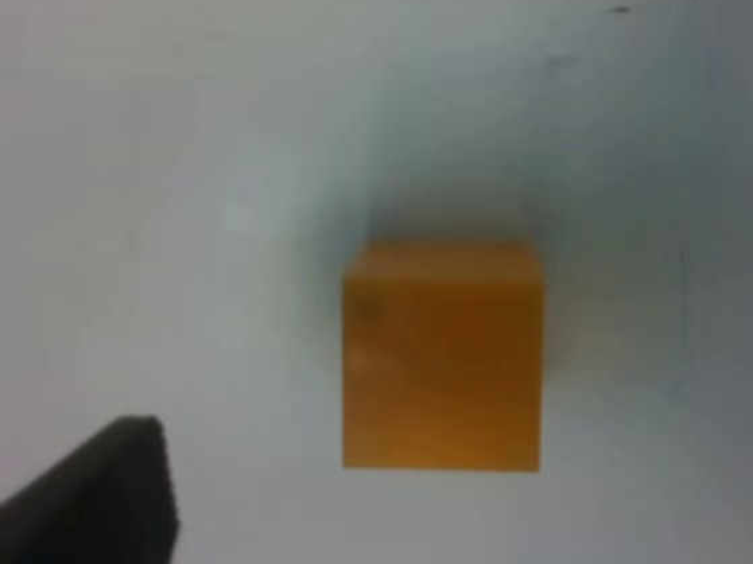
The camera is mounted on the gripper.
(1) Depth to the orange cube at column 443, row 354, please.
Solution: I'd estimate 15.8 cm.
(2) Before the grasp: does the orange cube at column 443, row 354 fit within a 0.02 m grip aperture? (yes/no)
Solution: No.
